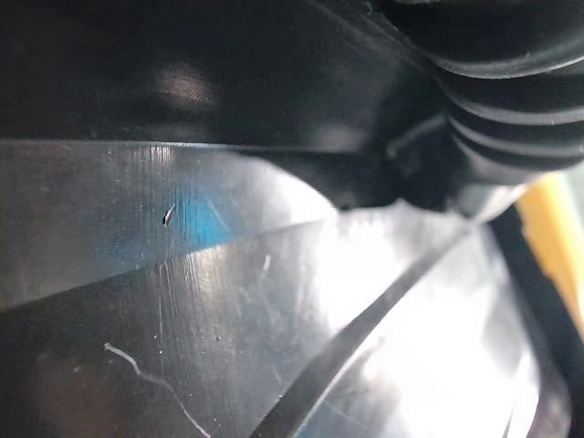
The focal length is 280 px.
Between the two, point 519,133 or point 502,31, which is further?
point 519,133

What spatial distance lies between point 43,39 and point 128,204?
3.0 cm

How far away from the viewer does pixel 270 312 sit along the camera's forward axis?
0.269 ft

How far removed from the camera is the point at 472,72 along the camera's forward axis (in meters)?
0.058

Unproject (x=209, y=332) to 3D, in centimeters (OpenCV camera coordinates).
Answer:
(-2.3, 2.6, 6.9)

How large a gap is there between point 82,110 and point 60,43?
0.012 m

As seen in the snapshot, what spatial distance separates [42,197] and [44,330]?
23mm

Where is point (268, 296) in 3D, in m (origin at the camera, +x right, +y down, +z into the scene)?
(-0.009, 0.020, 0.083)

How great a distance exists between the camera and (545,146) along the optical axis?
0.072m

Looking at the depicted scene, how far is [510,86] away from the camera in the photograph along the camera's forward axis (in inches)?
2.58

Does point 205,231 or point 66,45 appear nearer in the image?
point 66,45

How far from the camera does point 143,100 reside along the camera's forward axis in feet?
0.188

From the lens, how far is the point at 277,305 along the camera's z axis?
0.084 metres

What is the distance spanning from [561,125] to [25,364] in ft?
0.398

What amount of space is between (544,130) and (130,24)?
0.307 feet

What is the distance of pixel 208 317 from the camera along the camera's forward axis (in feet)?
0.228

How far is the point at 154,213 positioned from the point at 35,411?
39 mm

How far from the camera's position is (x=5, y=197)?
47mm

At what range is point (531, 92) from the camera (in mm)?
63

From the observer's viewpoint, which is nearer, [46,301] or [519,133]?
[46,301]

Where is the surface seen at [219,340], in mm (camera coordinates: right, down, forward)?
(-21, 29, 71)
